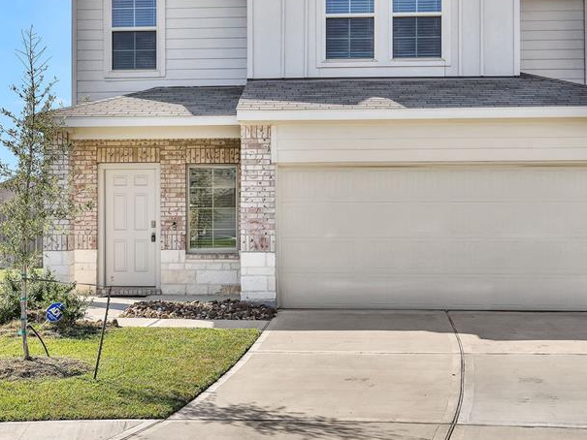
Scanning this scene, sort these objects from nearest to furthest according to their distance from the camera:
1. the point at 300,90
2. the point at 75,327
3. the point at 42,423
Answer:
the point at 42,423, the point at 75,327, the point at 300,90

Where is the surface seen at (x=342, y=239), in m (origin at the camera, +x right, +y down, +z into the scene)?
(0.79, 0.31, 11.65)

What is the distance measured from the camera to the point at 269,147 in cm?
1151

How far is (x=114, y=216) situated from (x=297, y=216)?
3.61 metres

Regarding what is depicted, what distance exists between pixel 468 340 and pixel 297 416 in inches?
143

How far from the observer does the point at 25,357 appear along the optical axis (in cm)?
805

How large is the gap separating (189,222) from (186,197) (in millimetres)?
449

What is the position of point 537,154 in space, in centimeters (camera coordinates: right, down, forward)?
(378, -102, 1114)

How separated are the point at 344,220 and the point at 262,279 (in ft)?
5.26

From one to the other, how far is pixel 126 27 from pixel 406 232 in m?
6.93

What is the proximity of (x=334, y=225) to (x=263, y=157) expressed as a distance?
5.13ft

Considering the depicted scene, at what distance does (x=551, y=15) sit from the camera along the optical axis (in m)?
14.7

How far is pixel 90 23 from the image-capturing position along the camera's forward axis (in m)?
14.3

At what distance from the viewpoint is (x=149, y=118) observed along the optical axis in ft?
39.6

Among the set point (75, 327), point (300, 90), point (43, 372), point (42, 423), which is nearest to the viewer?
point (42, 423)

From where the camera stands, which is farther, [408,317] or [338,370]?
[408,317]

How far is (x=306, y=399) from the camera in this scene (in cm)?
689

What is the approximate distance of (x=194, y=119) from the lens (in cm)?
1203

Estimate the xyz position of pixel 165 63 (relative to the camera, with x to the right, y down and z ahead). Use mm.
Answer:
(-2484, -3047, 14137)

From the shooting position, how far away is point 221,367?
7971mm

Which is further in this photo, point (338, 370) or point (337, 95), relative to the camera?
point (337, 95)

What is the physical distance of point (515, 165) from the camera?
11309 millimetres
